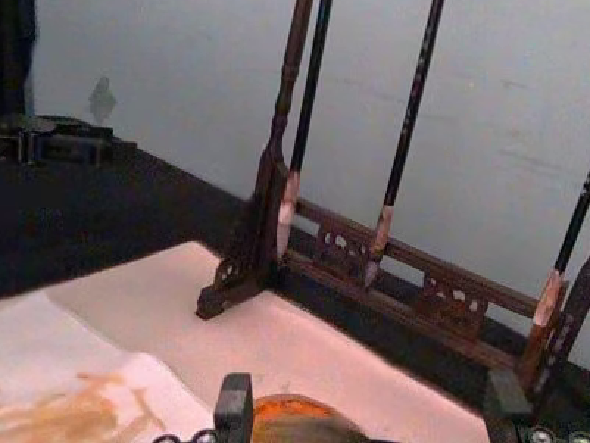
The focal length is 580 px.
Question: Give me the range from the camera to the point at (392, 41). Use centimetres. Round it.
Answer: It's about 56 centimeters away.

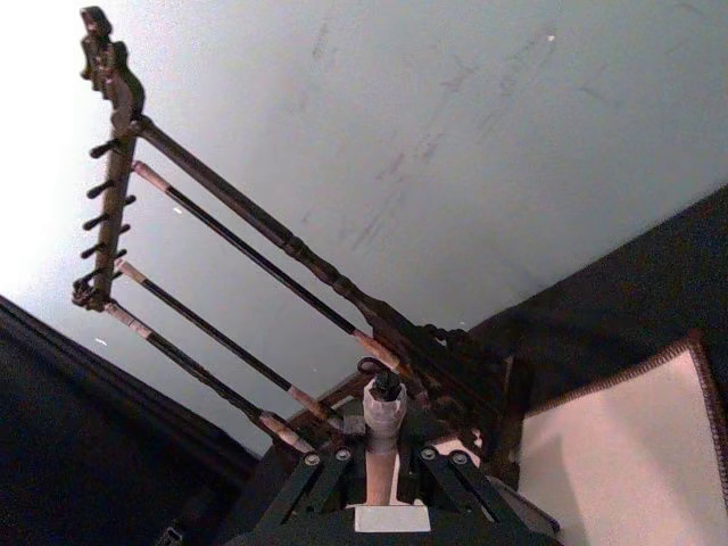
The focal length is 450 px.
Question: Give me the range from the camera to the brush near (383, 413). Use centimetres. Round it.
Answer: It's about 15 centimeters away.

